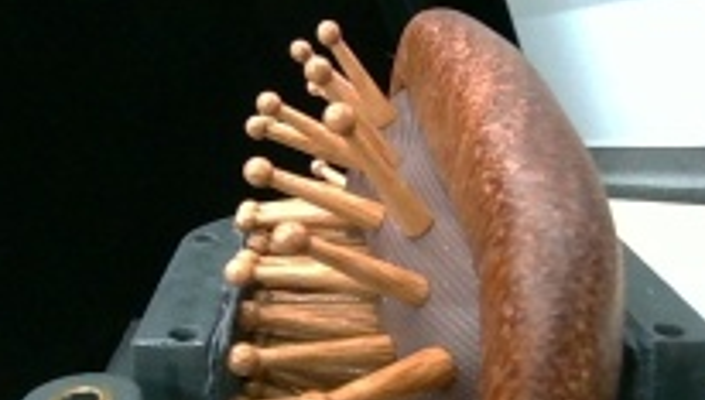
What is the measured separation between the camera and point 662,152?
163.0cm

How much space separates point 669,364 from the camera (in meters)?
0.08

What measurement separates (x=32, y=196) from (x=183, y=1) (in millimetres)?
438

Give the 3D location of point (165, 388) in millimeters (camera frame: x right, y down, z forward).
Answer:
(-20, 20, 79)

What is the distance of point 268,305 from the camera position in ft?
0.33

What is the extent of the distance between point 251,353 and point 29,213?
1229 millimetres

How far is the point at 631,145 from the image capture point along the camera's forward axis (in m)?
1.67

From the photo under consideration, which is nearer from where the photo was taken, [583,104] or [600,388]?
[600,388]

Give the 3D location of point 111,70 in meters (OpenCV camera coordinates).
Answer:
(-0.414, -0.222, 1.271)

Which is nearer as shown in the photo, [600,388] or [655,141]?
[600,388]

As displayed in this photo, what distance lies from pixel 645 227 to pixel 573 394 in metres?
0.47

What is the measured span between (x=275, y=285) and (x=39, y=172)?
3.983 feet

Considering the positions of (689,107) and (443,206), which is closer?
(443,206)

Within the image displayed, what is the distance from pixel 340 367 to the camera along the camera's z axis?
92 millimetres

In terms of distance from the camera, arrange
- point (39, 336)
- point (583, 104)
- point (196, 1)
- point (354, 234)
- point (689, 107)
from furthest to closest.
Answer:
point (583, 104)
point (689, 107)
point (196, 1)
point (39, 336)
point (354, 234)

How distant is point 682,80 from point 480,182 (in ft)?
5.15

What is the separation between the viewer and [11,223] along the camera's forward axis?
1.19m

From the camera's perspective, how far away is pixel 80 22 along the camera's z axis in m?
1.23

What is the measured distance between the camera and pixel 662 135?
63.03 inches

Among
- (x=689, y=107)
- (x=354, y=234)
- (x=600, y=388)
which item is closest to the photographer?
(x=600, y=388)

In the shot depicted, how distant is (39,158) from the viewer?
1206 mm

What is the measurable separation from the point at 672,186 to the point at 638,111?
0.19 meters

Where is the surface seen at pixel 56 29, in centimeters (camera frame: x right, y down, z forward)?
(-48.3, -27.8, 120.6)
